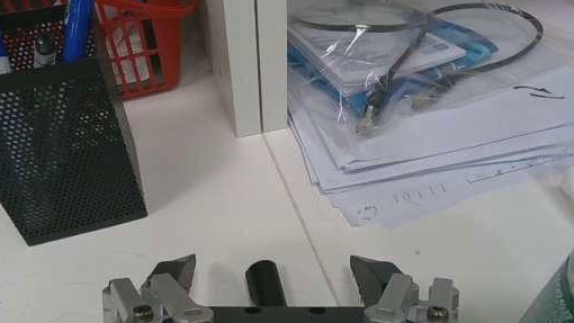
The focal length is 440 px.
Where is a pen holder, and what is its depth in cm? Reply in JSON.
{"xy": [44, 131], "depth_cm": 21.2}
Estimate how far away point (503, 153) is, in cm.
28.2
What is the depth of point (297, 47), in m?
0.33
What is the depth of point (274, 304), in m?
0.21
